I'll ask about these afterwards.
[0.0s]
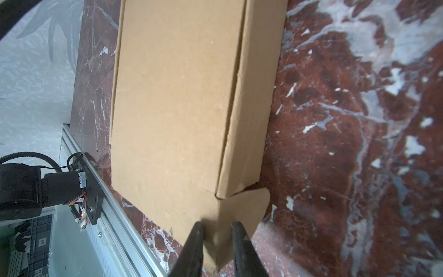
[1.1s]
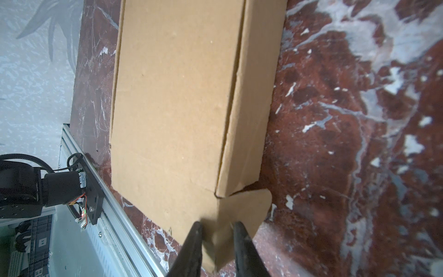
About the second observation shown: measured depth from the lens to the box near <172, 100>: 109 millimetres
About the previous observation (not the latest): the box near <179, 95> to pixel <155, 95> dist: 28 millimetres
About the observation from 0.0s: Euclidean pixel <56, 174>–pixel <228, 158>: 403 millimetres
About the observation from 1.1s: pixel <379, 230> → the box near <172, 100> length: 139 millimetres
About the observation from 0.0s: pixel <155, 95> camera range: 118 millimetres
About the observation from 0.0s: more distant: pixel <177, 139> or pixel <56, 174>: Pixel <56, 174>
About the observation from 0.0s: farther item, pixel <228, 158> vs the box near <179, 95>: The box near <179, 95>
